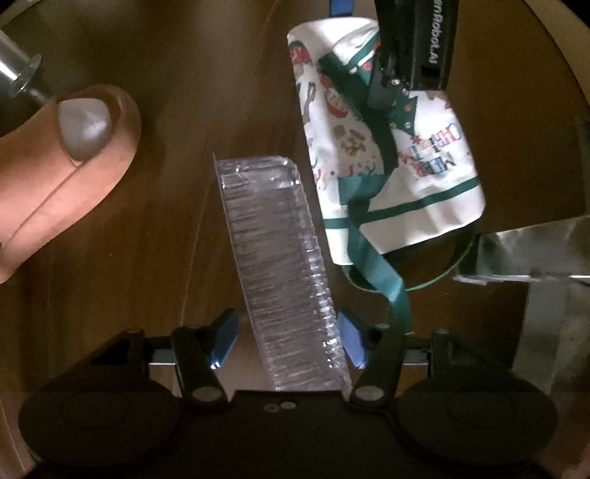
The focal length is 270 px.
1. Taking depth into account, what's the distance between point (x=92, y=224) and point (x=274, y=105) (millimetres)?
Roughly 177 millimetres.
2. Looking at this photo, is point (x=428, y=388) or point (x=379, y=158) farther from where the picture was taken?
Point (x=379, y=158) is the more distant one.
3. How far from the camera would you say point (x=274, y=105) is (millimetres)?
Maybe 190 millimetres.
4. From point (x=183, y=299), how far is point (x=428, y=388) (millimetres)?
I get 171 millimetres.
